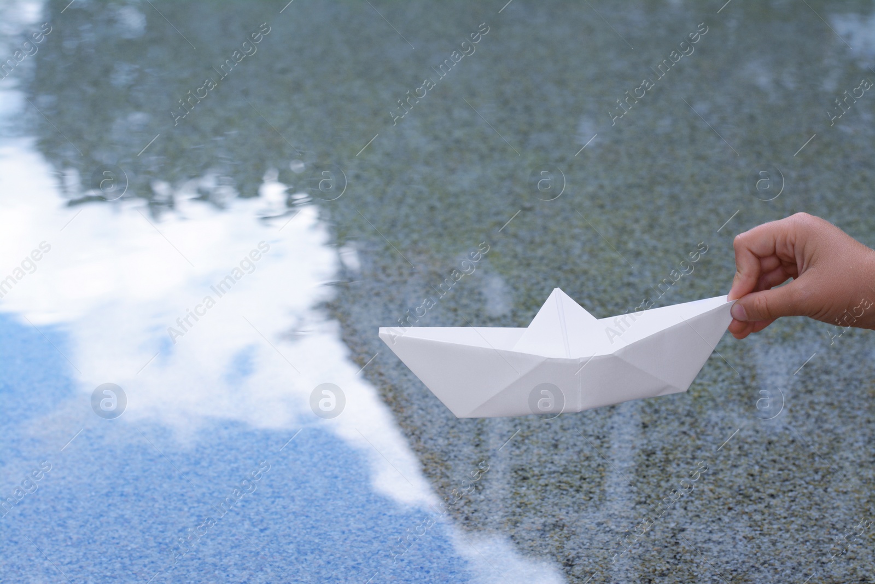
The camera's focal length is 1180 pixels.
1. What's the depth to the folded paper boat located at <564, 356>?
about 0.734 m
